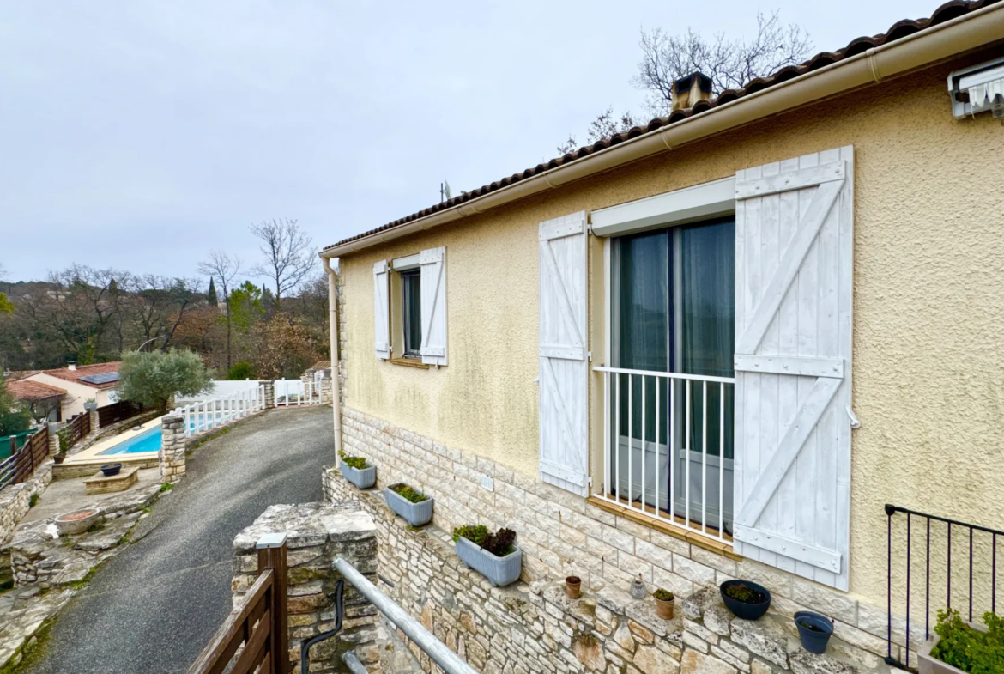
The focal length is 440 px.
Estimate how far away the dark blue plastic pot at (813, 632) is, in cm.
241.4
